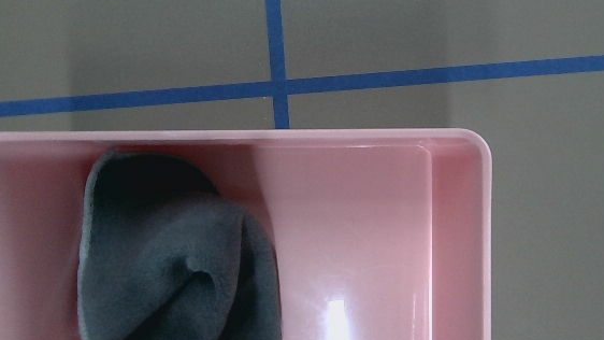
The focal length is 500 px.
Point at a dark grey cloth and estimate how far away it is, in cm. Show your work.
Location: (180, 295)
Edge pixels: (79, 269), (277, 287)
Apparent span = √((277 − 79)² + (287 − 269)²) = 199 px
Actual span ≈ 12.2 cm
Distance = focal length × actual span ÷ apparent span = 500 × 12.2 ÷ 199 = 30.7 cm
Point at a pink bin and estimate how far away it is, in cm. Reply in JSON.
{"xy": [373, 214], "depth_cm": 33.1}
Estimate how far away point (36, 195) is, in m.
0.273
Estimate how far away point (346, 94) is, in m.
0.330
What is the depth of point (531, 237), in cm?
33.4
